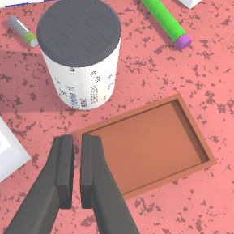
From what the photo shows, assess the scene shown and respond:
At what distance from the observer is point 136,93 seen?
313 mm

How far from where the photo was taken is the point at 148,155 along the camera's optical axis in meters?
0.29

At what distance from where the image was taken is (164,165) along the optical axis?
0.28 meters

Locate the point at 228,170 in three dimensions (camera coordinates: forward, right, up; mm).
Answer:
(290, 124, -60)

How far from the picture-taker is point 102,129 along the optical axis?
0.957 feet

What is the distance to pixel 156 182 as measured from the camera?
0.880 ft

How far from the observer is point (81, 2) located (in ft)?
0.71

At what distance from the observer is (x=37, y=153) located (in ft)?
0.92

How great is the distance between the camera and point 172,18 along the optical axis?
0.33 meters

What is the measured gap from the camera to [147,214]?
0.879ft

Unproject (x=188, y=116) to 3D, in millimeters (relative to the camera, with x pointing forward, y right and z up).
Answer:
(295, 83, 1)

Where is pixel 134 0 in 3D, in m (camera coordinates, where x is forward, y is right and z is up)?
(0.360, 0.025, 0.167)
